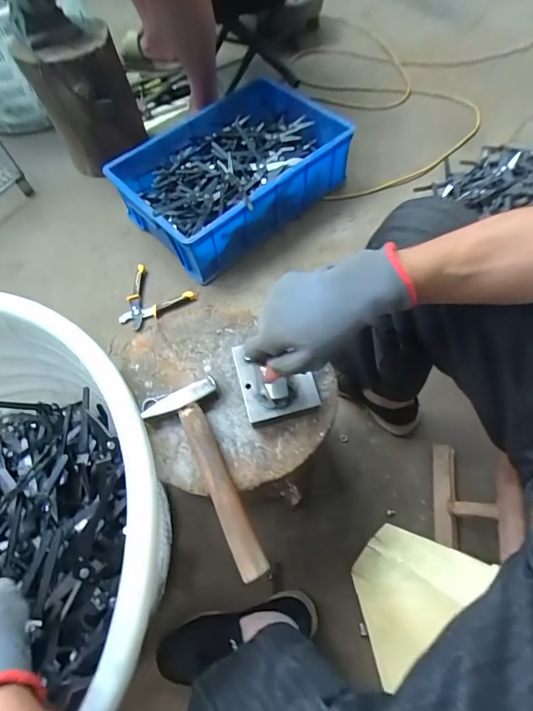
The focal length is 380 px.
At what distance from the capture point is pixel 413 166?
1.195 m

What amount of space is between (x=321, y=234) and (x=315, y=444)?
670 mm

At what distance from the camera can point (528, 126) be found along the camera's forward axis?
109.2 centimetres

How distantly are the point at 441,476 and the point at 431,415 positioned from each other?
11.1 cm

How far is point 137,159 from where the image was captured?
90.2 cm

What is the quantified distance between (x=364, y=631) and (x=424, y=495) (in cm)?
24.0

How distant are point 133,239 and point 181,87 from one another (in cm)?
58.1

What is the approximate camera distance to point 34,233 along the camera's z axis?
3.192ft

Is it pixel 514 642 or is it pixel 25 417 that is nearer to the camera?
pixel 514 642

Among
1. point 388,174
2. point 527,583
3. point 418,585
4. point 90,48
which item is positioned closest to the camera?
point 527,583

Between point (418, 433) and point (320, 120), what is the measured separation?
0.806 meters

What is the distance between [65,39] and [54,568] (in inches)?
42.28

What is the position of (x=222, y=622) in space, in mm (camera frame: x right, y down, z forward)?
(-65, 392, 561)

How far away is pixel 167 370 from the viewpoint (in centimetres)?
47.8

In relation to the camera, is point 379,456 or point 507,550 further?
point 379,456

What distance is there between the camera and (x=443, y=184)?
3.263 feet

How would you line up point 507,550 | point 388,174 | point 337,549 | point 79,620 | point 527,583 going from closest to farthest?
point 527,583 → point 507,550 → point 79,620 → point 337,549 → point 388,174

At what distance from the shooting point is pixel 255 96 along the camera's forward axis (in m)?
1.050

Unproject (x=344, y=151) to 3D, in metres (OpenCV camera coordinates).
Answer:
(0.193, -0.507, 0.947)

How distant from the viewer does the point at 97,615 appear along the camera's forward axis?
511 mm

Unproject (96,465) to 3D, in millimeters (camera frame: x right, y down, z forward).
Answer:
(-264, 170, 591)

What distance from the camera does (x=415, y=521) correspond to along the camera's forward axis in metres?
0.667

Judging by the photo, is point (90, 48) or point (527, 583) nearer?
point (527, 583)
